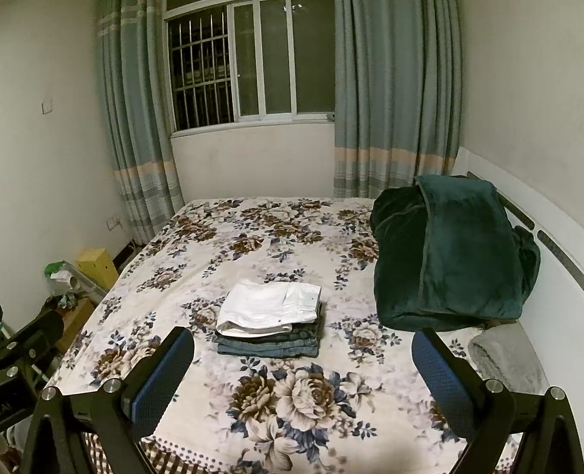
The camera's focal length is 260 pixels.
### Is the point at column 520, row 303 or is the point at column 410, row 218 the farther one from the camera?
Farther: the point at column 410, row 218

### Nearer to camera: the point at column 469, row 115, or the point at column 246, row 350?
The point at column 246, row 350 is closest.

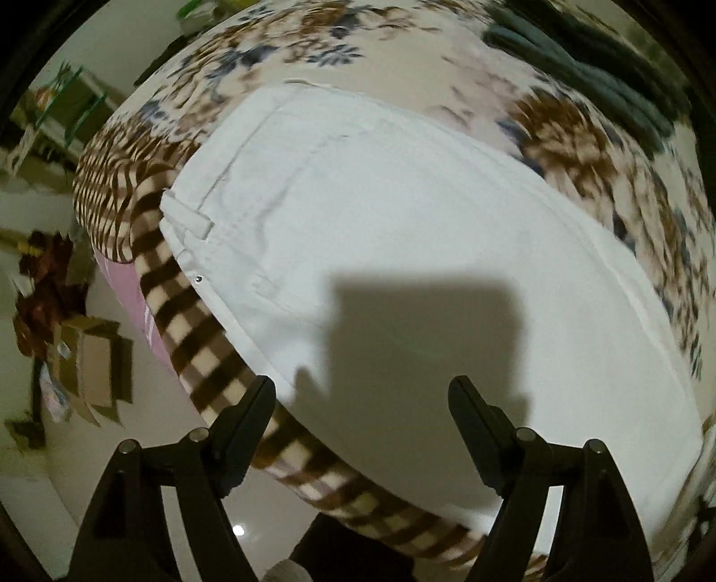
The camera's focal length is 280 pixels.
### Nearer to camera: the point at column 537, row 355, or the point at column 243, row 147?
The point at column 537, row 355 is closest.

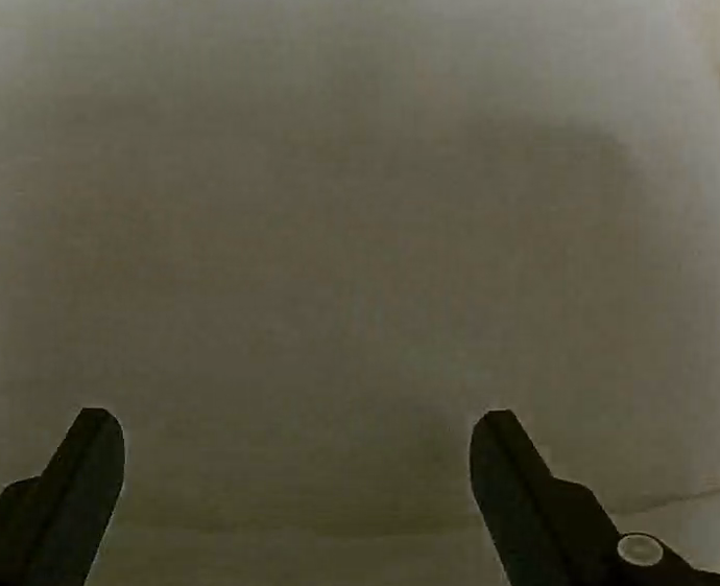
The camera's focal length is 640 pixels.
### Nearer to camera: the point at column 715, row 41, or the point at column 142, row 509?
The point at column 142, row 509 is closest.

